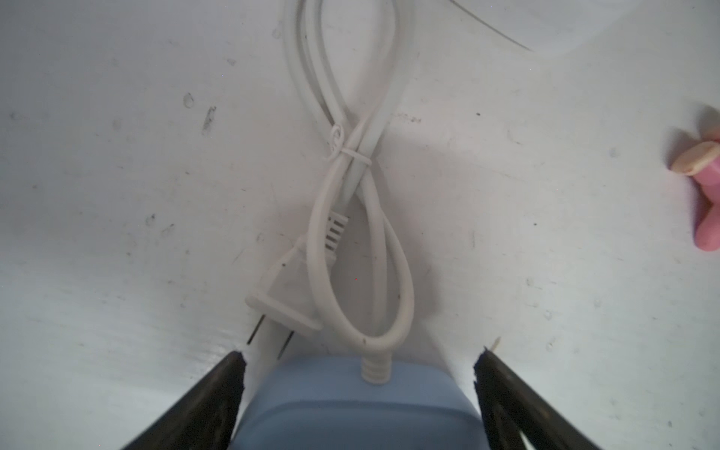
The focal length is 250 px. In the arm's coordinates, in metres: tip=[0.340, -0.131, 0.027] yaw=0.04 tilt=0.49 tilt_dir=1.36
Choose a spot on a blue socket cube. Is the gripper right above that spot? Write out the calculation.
Blue socket cube: pixel (351, 405)
Going straight down, the gripper lands at: (350, 342)
Offset right in the picture ≈ -0.003 m
Offset up in the picture ≈ -0.008 m
Picture right, in the arm's axes = (cos(yaw), sin(yaw)) = (cos(0.04), sin(0.04)) = (0.999, 0.040)
Picture up, in the arm's axes = (-sin(yaw), cos(yaw)) = (-0.040, 0.999)
Move = offset right · picture right + offset up · picture up = -0.003 · (0.999, 0.040) + (-0.008) · (-0.040, 0.999) = (-0.003, -0.008) m
New position = tip + move = (0.340, -0.131) + (-0.003, -0.008) = (0.337, -0.139) m
Distance to move = √((-0.003)² + (-0.008)²) = 0.009 m
Lined up (within 0.02 m)? 0.009 < 0.02, so yes
